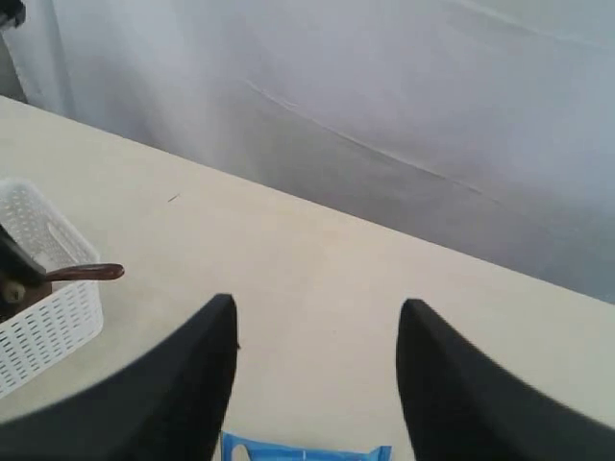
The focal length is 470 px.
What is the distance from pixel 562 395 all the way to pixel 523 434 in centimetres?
45.1

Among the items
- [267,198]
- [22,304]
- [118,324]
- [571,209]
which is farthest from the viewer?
[571,209]

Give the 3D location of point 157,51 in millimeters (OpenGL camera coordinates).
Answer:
(-293, 312, -933)

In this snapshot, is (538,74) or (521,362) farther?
(538,74)

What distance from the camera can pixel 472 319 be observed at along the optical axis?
489 millimetres

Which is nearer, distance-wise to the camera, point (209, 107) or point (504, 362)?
point (504, 362)

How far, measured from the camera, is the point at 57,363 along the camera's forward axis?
406mm

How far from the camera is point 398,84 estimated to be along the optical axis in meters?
0.755

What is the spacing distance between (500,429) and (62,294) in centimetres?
36.3

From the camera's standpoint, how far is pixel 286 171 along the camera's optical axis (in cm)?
98.9

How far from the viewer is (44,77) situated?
1.086 metres

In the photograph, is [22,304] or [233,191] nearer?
[22,304]

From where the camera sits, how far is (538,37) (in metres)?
0.623

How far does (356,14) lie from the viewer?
71.6 cm

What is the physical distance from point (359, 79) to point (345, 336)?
0.470 metres

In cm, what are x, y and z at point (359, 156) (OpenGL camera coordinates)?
(9.9, 10.2, -88.0)

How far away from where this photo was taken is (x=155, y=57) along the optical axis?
94.4 centimetres

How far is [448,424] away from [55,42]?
1.180 m

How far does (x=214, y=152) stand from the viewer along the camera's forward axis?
3.431ft

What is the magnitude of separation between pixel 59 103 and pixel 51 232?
82.1cm

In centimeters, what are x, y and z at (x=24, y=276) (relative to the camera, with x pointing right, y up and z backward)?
(-22.6, -5.2, -38.2)

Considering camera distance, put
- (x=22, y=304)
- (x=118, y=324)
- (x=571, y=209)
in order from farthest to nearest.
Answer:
(x=571, y=209), (x=118, y=324), (x=22, y=304)

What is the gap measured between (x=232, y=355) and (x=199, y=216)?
0.458 meters
